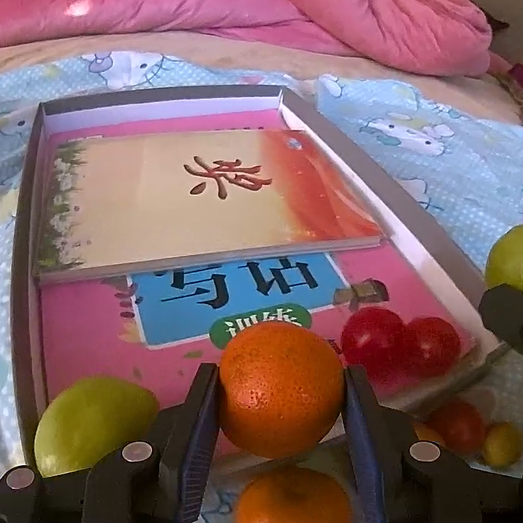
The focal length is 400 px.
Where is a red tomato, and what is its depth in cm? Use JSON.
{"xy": [375, 333], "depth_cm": 16.9}
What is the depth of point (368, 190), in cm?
27.6
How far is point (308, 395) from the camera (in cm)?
9.9
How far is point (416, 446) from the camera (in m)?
0.079
